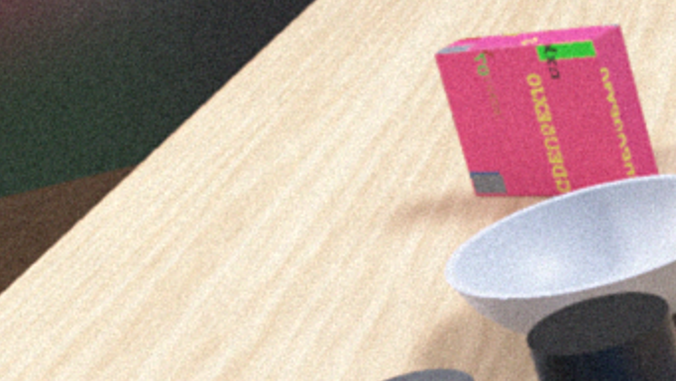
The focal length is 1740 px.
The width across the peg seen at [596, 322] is 3.2 centimeters.
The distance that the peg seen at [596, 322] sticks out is 5.3 centimeters.
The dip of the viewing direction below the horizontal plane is 15 deg.
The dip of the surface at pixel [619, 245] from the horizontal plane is 44 deg.
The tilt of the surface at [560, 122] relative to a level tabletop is 90 deg.
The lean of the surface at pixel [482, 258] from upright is 27 deg.
